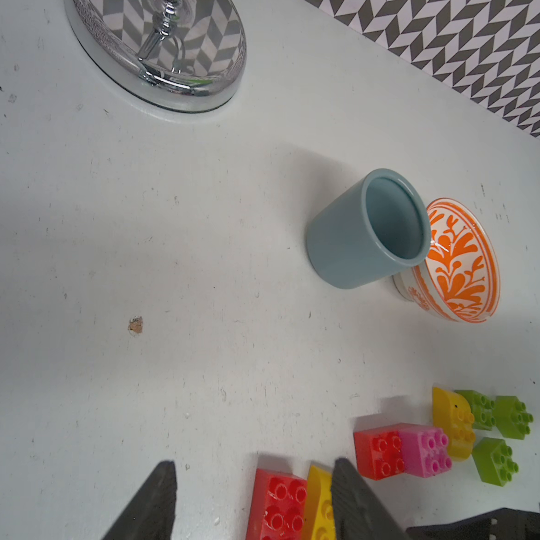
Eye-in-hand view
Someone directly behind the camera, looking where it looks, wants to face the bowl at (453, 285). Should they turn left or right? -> Right
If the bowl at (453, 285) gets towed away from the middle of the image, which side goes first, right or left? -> Right
